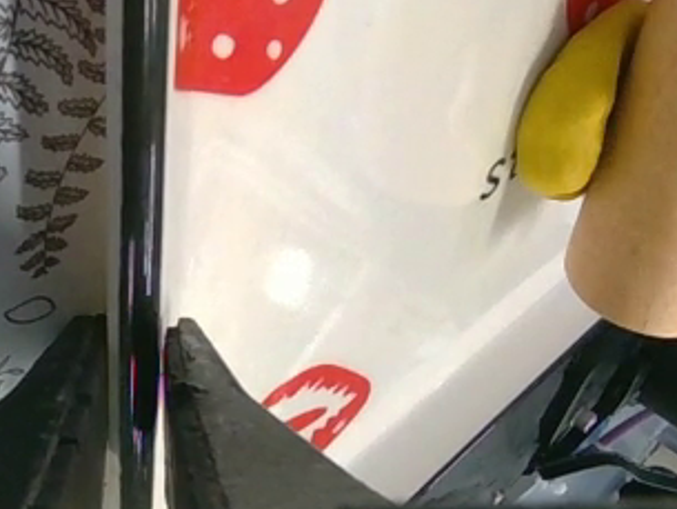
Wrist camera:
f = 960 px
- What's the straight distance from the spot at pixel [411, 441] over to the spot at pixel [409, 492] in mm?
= 37
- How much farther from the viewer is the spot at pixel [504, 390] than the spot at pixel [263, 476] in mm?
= 275
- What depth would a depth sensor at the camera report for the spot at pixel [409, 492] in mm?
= 337
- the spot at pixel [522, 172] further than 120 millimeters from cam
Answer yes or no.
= Yes
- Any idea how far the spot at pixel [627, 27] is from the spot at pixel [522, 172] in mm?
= 39
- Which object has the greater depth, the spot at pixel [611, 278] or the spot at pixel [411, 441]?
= spot at pixel [411, 441]
